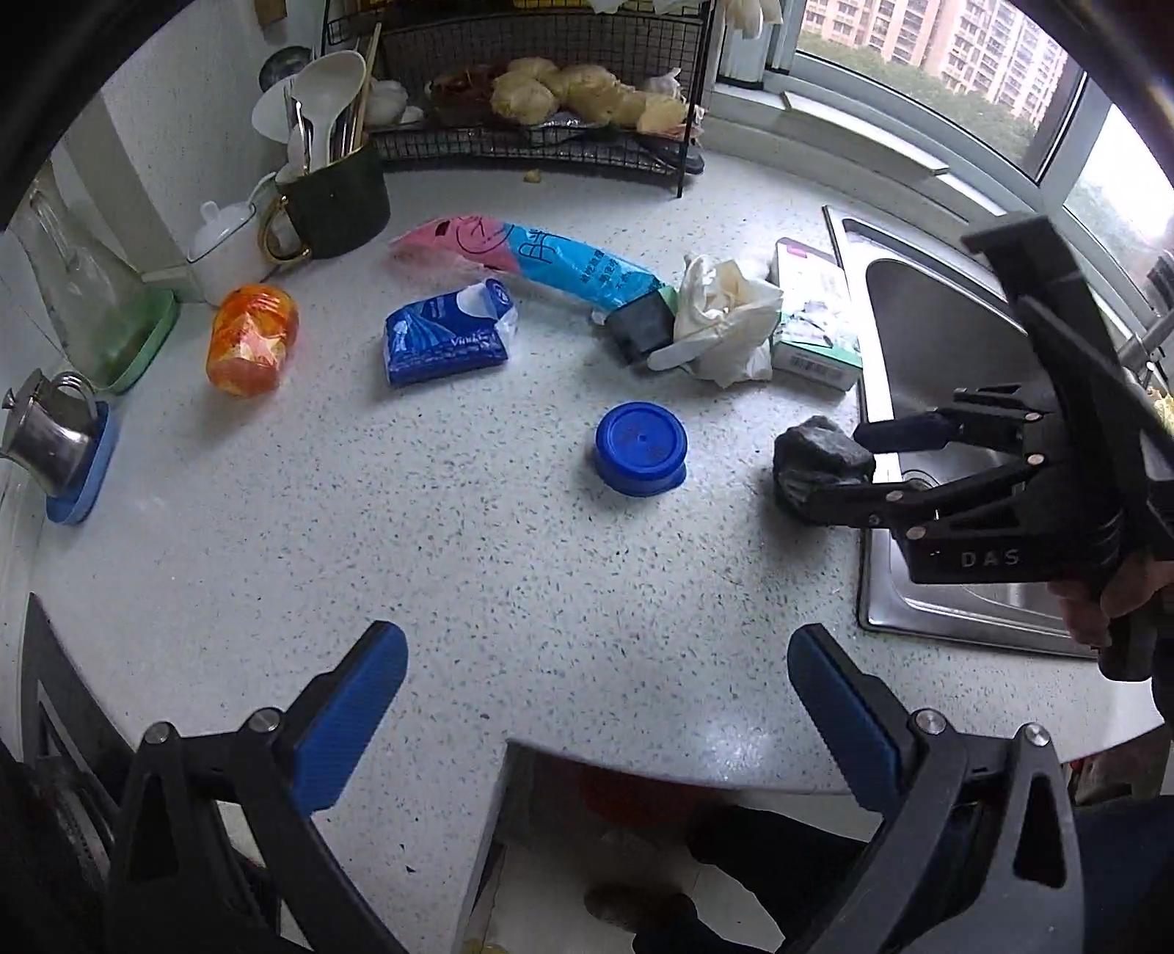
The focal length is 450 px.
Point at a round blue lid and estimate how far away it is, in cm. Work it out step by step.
Location: (642, 445)
Opposite edges: (641, 402), (641, 494)
Apparent size = 494 − 402 = 92 px
Actual size ≈ 4.3 cm
Distance = focal length × actual size ÷ apparent size = 450 × 4.3 ÷ 92 = 21.0 cm
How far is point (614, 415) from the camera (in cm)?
20.6
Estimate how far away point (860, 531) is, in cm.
21.0
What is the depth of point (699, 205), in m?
0.321
